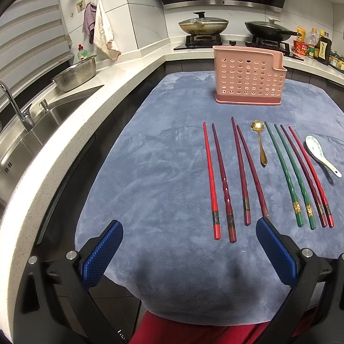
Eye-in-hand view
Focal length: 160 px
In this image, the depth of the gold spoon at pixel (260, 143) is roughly 28cm.
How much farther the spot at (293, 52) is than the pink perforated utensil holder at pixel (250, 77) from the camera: 38cm.
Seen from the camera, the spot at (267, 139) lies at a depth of 28cm.
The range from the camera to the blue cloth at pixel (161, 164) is 29cm.
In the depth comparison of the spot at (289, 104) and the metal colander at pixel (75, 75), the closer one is the spot at (289, 104).
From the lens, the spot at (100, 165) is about 40cm away.
